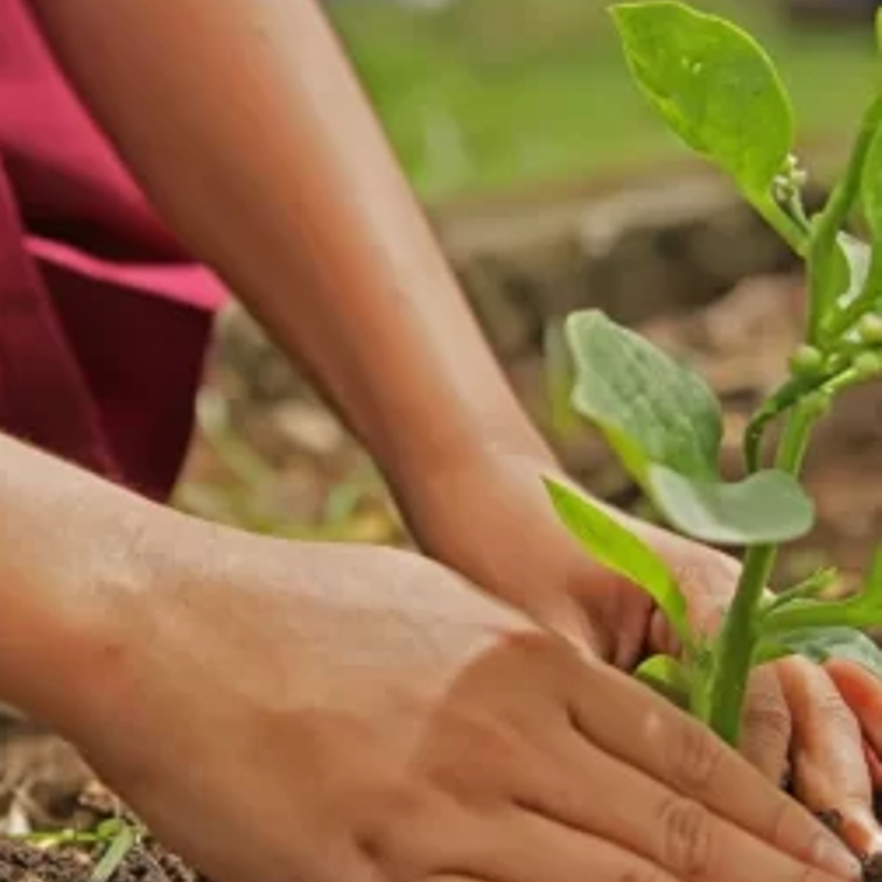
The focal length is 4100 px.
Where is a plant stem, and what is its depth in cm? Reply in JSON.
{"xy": [754, 593], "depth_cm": 82.7}
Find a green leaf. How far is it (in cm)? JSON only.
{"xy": [712, 92], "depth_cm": 81.7}
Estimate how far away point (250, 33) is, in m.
1.089
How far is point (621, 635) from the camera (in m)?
0.928
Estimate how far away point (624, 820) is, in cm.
81.9
